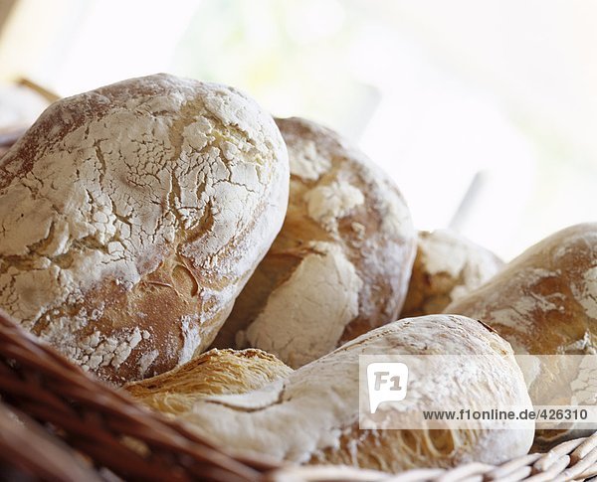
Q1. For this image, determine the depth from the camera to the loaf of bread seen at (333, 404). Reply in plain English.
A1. 22.8 inches.

